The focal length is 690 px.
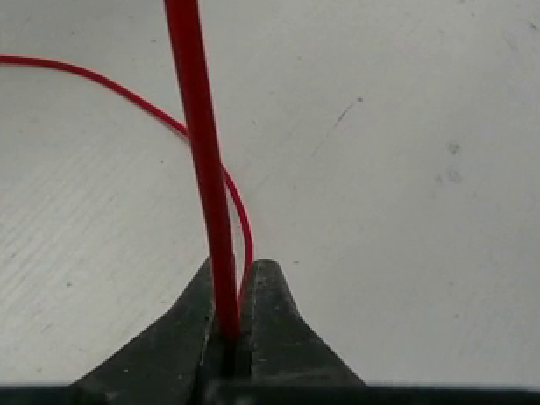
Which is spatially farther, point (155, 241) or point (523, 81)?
point (523, 81)

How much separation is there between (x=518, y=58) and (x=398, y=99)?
7.5 centimetres

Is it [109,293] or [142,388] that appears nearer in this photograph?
[142,388]

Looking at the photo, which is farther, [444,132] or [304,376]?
[444,132]

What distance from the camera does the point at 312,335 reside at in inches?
3.93

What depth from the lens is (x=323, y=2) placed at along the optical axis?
348 millimetres

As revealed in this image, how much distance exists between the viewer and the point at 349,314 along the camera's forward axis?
0.27 metres

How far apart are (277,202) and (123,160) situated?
66 mm

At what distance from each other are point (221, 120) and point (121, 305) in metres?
0.10

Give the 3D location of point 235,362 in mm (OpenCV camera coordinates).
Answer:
(-5, 21, 91)

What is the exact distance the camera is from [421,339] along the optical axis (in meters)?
0.27

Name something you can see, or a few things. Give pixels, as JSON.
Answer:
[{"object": "cable", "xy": [181, 34]}]

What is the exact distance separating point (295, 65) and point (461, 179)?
93 millimetres

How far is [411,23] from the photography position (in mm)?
350

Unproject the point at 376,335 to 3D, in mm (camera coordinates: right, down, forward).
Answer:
(40, 51, 263)

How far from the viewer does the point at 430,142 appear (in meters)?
0.31

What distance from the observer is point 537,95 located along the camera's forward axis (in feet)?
1.11

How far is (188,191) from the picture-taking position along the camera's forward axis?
0.923 ft
